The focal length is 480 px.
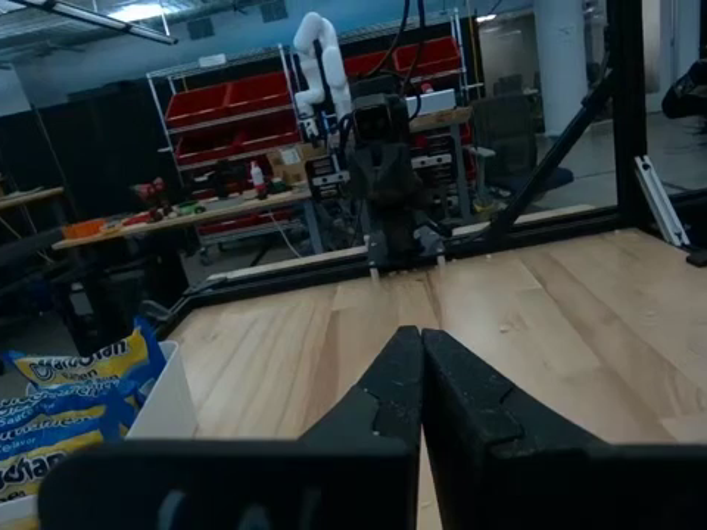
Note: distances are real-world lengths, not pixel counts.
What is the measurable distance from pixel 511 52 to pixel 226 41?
2653 millimetres

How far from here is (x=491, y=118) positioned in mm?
3396

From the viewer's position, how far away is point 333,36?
8.462 feet

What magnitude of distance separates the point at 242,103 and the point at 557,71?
2863 millimetres

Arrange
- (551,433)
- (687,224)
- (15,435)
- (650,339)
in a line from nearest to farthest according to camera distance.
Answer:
(551,433), (15,435), (650,339), (687,224)

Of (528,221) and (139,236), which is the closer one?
(528,221)

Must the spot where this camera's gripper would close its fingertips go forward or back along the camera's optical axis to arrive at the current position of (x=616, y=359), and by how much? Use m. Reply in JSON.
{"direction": "forward", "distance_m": 0.308}

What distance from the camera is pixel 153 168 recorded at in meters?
3.849

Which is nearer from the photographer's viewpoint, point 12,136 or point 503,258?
point 503,258

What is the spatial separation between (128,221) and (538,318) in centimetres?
315.7

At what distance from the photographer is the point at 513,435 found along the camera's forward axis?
59 millimetres

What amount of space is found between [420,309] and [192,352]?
12.04 inches

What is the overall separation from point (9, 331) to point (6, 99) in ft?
7.426

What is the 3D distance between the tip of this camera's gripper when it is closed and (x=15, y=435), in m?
0.307

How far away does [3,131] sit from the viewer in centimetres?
392.7

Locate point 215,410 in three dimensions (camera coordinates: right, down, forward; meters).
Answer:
(-0.138, 0.147, 0.488)

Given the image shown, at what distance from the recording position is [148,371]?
0.435 m

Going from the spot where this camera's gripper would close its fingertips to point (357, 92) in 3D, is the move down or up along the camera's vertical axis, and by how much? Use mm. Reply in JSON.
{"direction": "up", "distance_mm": 245}

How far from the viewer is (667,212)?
25.57 inches

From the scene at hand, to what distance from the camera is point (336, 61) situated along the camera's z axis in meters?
2.590

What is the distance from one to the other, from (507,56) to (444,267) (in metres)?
4.360

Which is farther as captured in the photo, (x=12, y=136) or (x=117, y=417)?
(x=12, y=136)

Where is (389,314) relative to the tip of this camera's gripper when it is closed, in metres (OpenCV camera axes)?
(0.030, 0.044, 0.508)

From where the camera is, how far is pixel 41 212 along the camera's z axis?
3.759 m

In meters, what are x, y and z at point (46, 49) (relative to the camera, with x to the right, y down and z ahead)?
(-2.757, -1.941, 4.453)

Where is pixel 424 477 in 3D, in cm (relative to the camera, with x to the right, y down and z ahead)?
(5.1, 15.3, 33.8)

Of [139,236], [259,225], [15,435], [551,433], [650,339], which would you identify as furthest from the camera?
[259,225]
